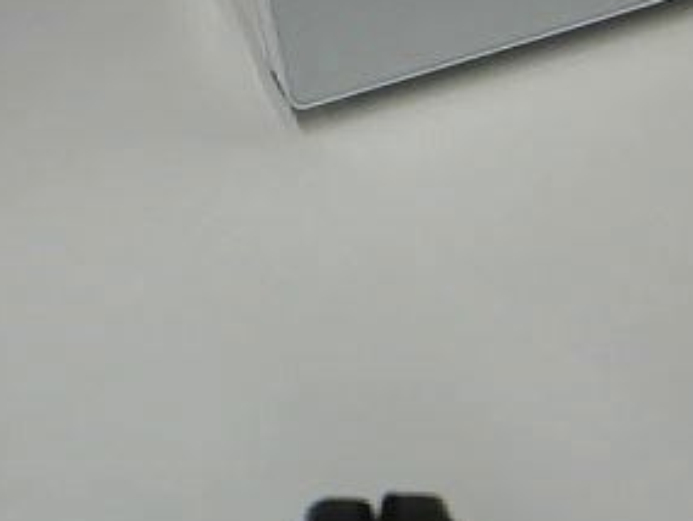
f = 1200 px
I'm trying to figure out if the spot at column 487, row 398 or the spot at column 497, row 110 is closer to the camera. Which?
The spot at column 487, row 398
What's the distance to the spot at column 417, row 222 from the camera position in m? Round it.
Approximately 0.49 metres
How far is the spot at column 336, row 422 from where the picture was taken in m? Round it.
Approximately 0.43 metres
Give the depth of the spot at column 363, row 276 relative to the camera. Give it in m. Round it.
Approximately 0.47 metres
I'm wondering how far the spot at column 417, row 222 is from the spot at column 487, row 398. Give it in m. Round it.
Approximately 0.09 metres
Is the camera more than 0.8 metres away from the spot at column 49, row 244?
No
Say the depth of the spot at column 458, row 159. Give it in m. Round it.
Approximately 0.51 metres
